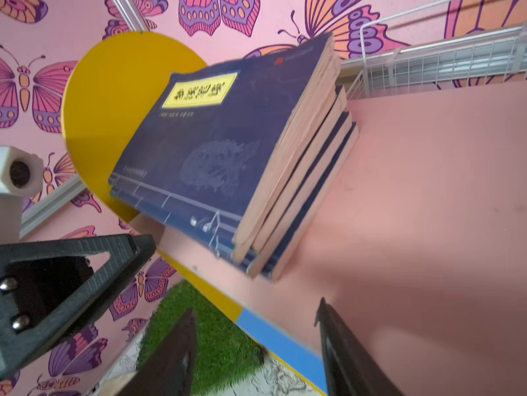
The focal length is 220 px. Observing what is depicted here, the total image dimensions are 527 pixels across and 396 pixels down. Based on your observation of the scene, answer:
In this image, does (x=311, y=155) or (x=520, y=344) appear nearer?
(x=520, y=344)

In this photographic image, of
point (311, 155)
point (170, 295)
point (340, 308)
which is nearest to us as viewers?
point (340, 308)

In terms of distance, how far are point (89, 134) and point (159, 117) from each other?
0.064 m

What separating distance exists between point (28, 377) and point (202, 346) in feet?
1.379

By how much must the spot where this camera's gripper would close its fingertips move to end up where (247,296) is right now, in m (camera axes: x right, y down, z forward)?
(-0.006, 0.004, 0.032)

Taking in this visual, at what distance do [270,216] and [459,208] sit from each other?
94 millimetres

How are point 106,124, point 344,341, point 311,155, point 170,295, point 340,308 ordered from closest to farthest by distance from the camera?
point 344,341, point 340,308, point 311,155, point 106,124, point 170,295

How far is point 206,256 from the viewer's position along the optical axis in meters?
0.158

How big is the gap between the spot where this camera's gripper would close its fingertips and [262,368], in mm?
463

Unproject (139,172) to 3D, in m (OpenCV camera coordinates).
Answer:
(-0.104, -0.020, 0.183)

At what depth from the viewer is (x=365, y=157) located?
16.1 cm

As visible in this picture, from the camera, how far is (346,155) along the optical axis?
16.6cm

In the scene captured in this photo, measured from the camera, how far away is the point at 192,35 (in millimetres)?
467

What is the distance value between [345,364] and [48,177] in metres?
0.650

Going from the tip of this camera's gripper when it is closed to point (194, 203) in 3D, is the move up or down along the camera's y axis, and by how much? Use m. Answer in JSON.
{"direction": "up", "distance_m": 0.046}

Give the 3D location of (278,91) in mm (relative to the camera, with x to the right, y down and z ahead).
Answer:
(9, -59, 131)

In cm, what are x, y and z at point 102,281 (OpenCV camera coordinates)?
(-10.0, 4.8, 13.6)

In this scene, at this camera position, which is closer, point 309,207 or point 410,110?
point 309,207

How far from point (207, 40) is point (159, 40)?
0.263 m

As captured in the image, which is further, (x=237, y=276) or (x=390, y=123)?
(x=390, y=123)

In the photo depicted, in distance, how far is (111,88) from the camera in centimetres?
20.8

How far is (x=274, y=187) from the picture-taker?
0.115 metres

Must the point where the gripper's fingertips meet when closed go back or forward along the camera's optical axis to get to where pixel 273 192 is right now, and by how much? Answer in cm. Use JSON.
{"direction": "forward", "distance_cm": 1.9}

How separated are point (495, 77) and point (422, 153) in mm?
174

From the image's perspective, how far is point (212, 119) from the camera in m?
0.157

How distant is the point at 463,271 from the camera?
0.319ft

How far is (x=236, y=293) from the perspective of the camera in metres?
0.132
